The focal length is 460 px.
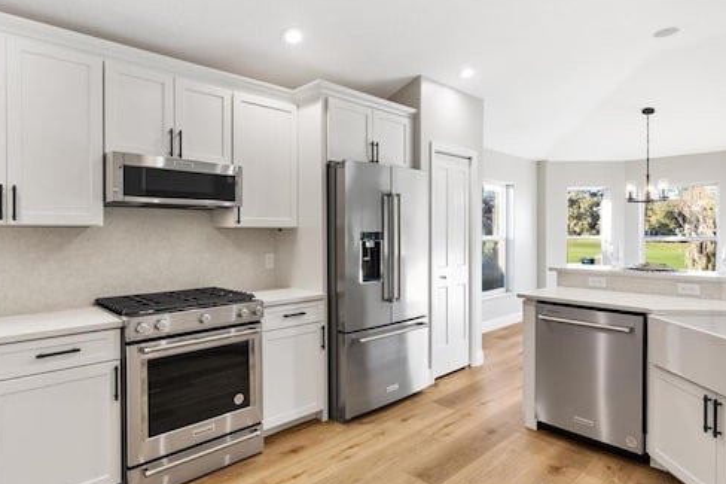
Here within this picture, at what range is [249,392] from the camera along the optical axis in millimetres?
2795

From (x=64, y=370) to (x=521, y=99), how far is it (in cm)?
465

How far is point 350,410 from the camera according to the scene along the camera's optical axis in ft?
10.9

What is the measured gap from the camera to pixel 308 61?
3523 millimetres

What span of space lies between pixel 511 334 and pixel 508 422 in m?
2.83

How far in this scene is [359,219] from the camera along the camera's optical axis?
3366mm

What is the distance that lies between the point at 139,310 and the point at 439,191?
2804 mm

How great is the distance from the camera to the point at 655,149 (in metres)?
6.81

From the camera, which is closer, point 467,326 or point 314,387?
point 314,387

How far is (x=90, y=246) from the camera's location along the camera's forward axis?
2.73 metres

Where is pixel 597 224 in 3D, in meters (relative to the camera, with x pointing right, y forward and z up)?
(3.59, 7.31, 0.28)

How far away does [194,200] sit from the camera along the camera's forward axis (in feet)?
9.10

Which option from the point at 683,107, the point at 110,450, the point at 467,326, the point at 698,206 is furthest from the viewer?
the point at 698,206

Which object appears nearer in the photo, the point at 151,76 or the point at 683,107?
the point at 151,76

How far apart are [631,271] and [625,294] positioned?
20 cm

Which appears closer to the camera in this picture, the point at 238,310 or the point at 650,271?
the point at 238,310

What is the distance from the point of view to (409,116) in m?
4.09

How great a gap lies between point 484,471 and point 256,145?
99.1 inches

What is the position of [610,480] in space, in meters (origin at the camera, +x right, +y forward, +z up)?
(1.35, 2.62, -1.30)

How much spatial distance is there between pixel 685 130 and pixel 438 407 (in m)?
5.15

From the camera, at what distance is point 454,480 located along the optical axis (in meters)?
2.60

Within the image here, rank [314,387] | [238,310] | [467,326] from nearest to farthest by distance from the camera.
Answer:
[238,310] → [314,387] → [467,326]

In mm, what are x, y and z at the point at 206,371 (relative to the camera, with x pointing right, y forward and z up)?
(-898, 2600, -737)
